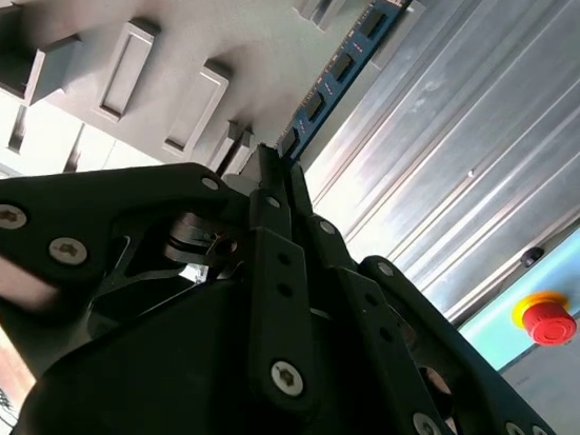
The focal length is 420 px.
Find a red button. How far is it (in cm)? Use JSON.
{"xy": [547, 323], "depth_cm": 27.5}
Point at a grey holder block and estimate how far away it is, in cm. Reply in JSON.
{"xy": [15, 63], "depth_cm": 23.9}
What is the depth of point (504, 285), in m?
0.304
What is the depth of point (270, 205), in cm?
12.2
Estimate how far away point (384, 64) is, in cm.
22.9
